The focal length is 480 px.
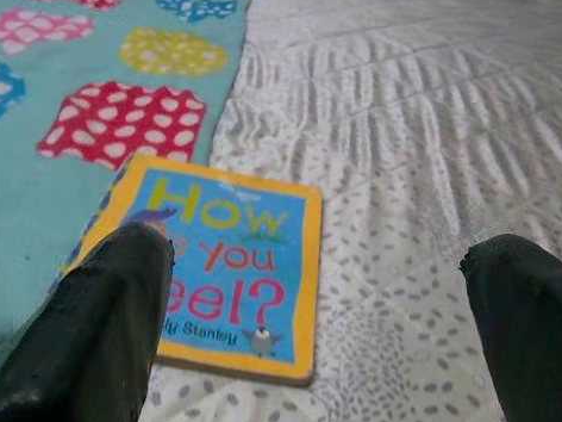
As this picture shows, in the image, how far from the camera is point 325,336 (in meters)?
0.318

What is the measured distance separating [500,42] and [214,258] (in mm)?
684

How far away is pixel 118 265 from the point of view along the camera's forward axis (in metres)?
0.076

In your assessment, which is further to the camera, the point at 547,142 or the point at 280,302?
the point at 547,142

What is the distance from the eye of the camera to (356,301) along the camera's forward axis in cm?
34.1

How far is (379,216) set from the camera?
416 mm

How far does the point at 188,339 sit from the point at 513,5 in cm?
100.8

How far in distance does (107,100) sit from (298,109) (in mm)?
202

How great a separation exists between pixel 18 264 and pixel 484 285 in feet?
1.020

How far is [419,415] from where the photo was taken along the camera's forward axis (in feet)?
0.912

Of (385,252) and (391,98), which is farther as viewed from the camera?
(391,98)

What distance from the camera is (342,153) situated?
48.7 cm

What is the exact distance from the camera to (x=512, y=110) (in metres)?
0.607

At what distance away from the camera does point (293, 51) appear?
66.9 cm

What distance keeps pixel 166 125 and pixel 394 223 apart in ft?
0.784

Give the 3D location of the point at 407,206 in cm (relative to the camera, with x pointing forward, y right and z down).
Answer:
(43.1, 11.3, -0.3)

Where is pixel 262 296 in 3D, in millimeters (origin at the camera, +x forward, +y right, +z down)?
(328, -13, 58)

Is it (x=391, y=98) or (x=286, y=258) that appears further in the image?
(x=391, y=98)

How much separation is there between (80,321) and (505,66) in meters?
0.786

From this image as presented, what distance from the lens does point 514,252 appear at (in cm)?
8.6

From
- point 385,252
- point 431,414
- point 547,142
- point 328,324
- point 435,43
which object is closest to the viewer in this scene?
point 431,414

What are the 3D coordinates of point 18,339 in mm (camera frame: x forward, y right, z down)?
(62, -34, 17)

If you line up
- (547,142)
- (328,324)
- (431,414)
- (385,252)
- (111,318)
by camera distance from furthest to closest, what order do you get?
(547,142) > (385,252) > (328,324) > (431,414) > (111,318)
